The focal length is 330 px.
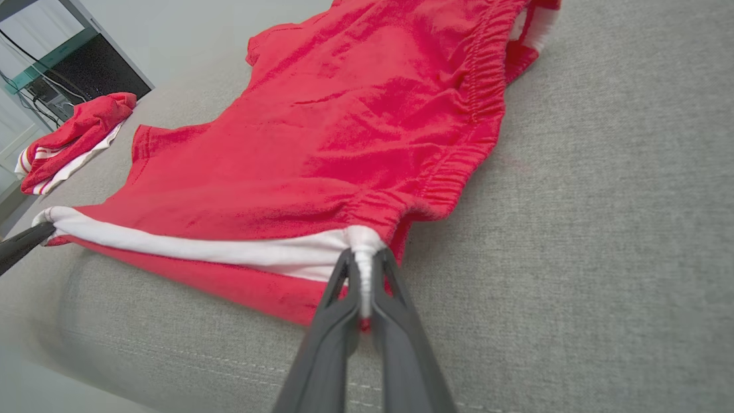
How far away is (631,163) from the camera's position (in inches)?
5.33

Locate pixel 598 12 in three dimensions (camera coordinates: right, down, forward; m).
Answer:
(0.149, -0.125, 0.213)

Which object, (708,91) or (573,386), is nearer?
(573,386)

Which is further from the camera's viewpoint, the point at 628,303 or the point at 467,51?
the point at 467,51

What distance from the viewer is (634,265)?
11.1cm

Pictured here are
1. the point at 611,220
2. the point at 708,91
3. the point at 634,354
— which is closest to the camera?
the point at 634,354

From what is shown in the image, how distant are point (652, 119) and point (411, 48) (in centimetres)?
13.6

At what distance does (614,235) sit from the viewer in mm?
120

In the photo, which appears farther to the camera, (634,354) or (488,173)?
(488,173)

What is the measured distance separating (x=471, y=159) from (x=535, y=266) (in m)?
0.06

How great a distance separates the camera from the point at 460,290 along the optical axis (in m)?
0.12

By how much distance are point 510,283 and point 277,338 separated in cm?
10.1

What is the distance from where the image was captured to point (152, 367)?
0.547 feet

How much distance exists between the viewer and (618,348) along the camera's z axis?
0.308 feet

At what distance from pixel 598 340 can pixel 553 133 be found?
10.1cm

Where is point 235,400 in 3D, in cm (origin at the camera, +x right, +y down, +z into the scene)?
(-6.0, 8.8, 14.1)

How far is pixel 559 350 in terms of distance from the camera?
0.10 m

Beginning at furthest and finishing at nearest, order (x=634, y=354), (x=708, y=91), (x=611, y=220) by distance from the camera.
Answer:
(x=708, y=91), (x=611, y=220), (x=634, y=354)

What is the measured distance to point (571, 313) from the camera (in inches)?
4.18

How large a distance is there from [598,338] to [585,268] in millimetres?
27

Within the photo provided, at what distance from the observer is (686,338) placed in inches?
3.52

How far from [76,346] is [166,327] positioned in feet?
0.31

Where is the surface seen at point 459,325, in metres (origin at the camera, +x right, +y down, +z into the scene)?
(0.033, 0.043, 0.116)
